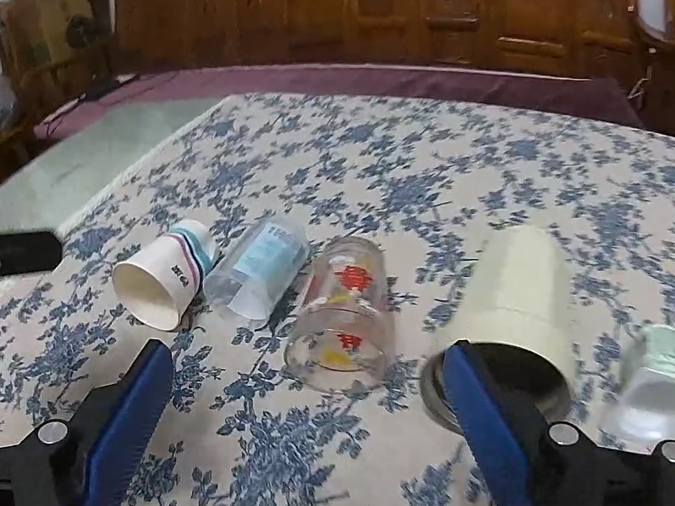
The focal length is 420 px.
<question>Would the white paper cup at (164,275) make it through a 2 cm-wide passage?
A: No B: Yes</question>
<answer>A</answer>
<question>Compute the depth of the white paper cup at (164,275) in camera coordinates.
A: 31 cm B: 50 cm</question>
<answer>A</answer>
